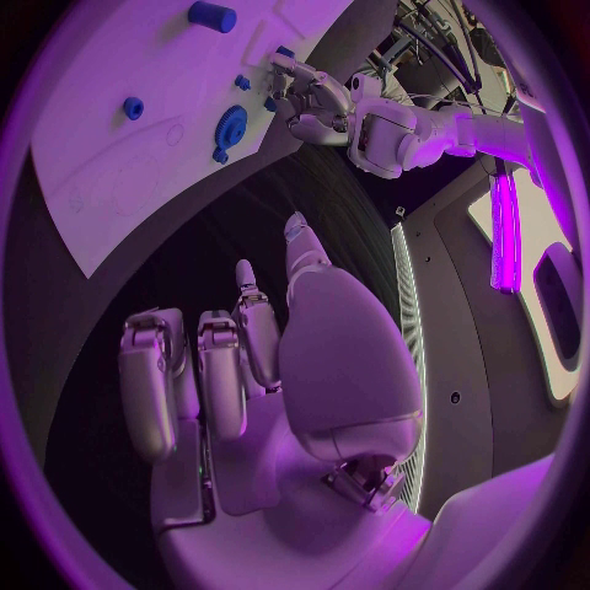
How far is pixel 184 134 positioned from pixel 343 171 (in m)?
2.450

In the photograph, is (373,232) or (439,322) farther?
(373,232)

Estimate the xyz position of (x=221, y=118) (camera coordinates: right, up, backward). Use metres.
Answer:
(-0.096, 0.197, -0.168)

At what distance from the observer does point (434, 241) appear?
1554mm

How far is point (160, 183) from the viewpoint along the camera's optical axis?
6.01 inches

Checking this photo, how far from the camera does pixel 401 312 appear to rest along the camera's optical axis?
149.6cm

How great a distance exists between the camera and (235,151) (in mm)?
268

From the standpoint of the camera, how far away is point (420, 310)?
51.53 inches

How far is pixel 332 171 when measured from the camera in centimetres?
174.7

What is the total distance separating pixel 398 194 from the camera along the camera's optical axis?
7.294 ft

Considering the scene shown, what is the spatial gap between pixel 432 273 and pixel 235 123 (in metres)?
1.999

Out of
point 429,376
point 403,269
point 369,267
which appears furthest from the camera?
point 403,269

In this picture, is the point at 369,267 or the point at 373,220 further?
the point at 373,220

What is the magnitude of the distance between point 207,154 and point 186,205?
9.2 centimetres

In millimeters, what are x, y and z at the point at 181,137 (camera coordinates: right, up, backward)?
(-128, 149, -134)

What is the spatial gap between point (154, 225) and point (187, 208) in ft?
0.276

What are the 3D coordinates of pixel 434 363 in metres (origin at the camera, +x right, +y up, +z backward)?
(1.124, -0.425, -0.963)

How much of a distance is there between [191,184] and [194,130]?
3.35 inches

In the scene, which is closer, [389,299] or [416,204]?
[389,299]

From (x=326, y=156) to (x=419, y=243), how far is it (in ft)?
5.034

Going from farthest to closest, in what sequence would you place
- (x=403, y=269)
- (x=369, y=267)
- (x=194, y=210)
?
(x=403, y=269) → (x=369, y=267) → (x=194, y=210)

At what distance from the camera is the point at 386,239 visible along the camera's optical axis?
213.9cm

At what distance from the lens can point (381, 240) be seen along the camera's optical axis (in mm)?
1955
